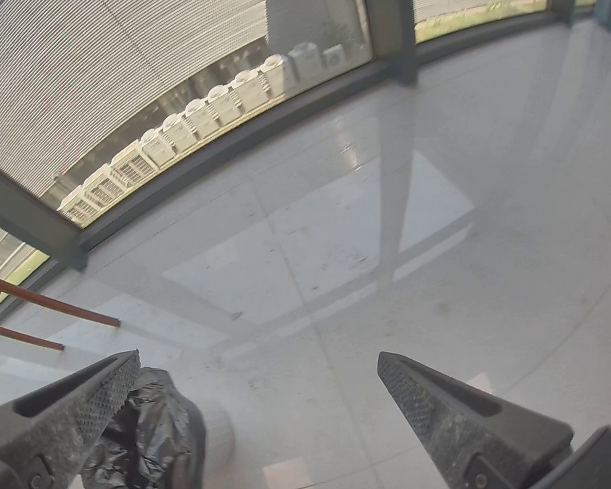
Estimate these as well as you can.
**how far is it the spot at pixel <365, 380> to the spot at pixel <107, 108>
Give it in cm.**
Around 96.9 cm.

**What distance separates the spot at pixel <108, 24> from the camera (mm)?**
Around 381 mm.

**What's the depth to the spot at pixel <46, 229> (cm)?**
Around 62.6 cm.

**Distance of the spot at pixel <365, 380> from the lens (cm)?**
Around 44.1 cm.

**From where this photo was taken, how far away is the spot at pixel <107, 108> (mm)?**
Around 543 mm.

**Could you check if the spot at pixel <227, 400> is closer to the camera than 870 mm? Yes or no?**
Yes.

